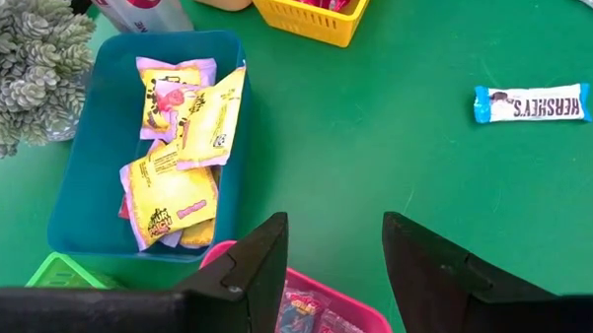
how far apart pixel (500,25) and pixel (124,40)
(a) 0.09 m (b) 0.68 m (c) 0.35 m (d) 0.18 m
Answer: (c) 0.35 m
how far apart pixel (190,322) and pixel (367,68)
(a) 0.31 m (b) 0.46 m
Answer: (a) 0.31 m
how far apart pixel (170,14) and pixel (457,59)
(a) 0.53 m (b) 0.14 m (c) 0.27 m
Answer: (c) 0.27 m
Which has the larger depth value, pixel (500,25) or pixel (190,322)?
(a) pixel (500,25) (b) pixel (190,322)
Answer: (a) pixel (500,25)
